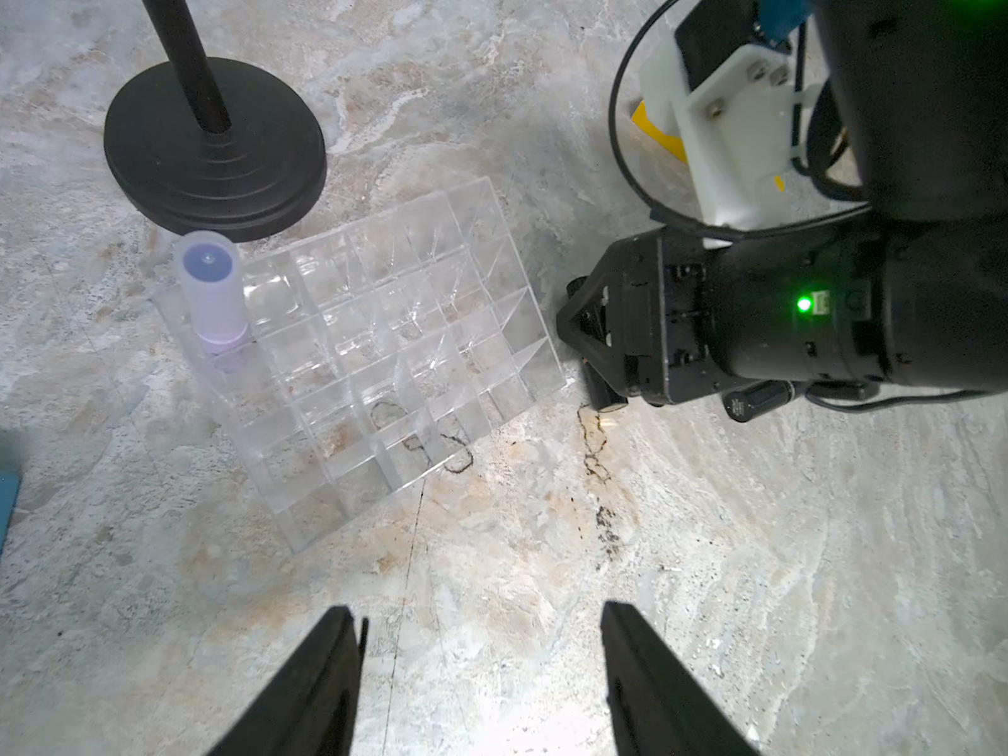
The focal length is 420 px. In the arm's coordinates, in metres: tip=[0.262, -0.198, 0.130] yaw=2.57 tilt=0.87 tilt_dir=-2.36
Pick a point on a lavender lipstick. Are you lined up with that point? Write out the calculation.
Lavender lipstick: at (212, 295)
Spot straight below the gripper: (420, 590)
Error right in the picture ≈ -0.077 m
Error up in the picture ≈ 0.083 m
Picture right, in the arm's axes = (cos(yaw), sin(yaw)) = (cos(2.57), sin(2.57)) = (-0.841, 0.541)
Picture up, in the arm's axes = (-sin(yaw), cos(yaw)) = (-0.541, -0.841)
Move = error right × picture right + error up × picture up = -0.077 × (-0.841, 0.541) + 0.083 × (-0.541, -0.841) = (0.020, -0.111) m
Goal = tip + move = (0.262, -0.198) + (0.020, -0.111) = (0.282, -0.309) m
Distance to move = √(0.020² + (-0.111)²) = 0.113 m
Lined up (within 0.02 m)? 0.113 ≥ 0.02, so no
